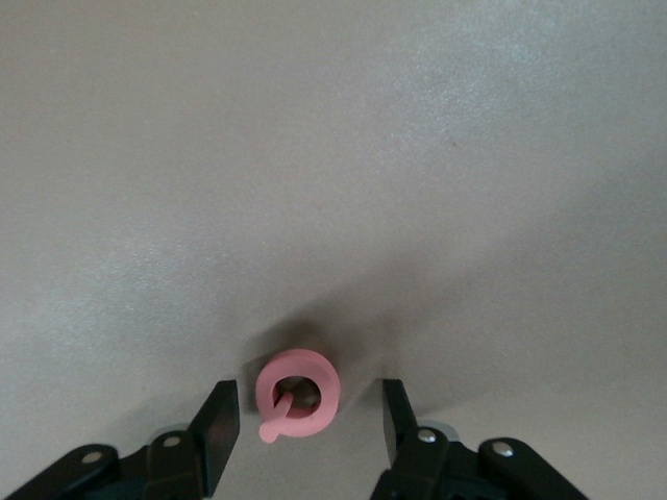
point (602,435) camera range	15.5 cm.
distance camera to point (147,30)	14.8 cm.
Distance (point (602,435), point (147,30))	23.2 cm.
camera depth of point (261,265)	15.6 cm.
